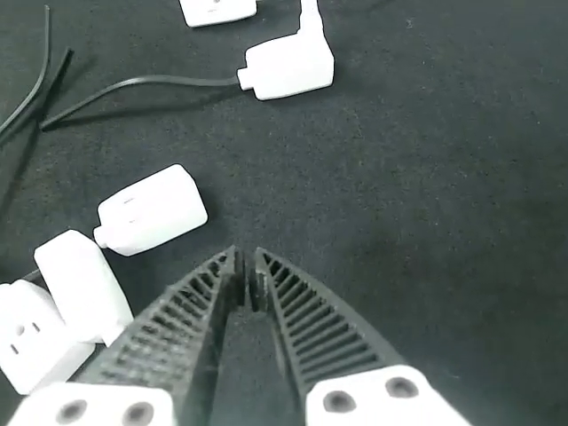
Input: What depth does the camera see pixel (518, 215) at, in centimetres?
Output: 20.2
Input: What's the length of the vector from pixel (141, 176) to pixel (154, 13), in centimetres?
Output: 13.4
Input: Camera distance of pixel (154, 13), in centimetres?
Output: 28.8
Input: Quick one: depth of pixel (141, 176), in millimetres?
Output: 229
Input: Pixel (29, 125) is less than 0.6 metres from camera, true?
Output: yes
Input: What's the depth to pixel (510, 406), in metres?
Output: 0.166
